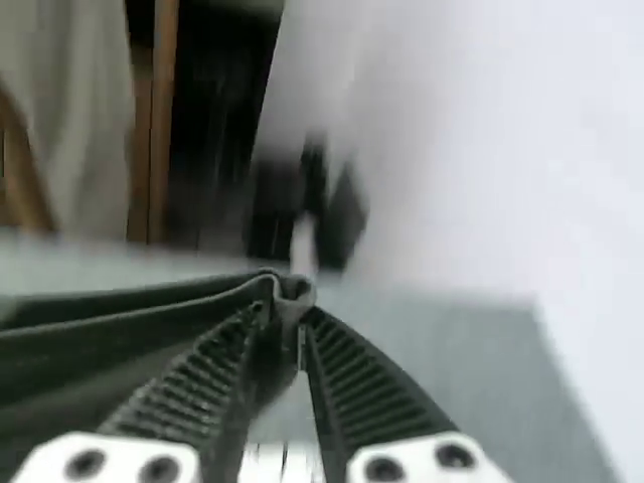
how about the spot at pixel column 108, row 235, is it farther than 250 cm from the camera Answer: No
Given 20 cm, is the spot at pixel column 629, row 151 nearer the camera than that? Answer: No
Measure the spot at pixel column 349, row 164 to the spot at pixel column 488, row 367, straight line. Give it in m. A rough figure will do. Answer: I get 0.86 m.
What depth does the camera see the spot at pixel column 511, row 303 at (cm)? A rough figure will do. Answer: Estimated at 60 cm.
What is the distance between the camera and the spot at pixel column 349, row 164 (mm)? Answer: 1303 mm.
